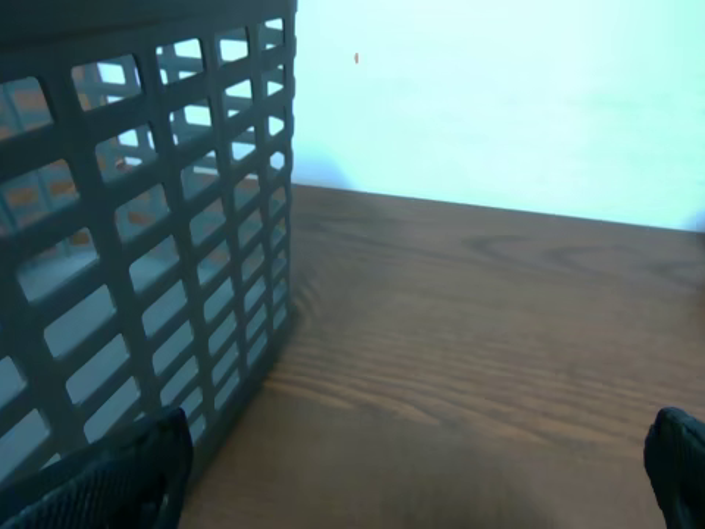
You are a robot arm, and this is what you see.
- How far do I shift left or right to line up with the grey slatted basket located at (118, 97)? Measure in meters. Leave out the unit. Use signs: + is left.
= 0.10
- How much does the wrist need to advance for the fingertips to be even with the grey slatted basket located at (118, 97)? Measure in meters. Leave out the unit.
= 0.09
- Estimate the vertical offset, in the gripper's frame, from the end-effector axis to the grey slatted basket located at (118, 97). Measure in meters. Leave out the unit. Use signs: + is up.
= 0.05
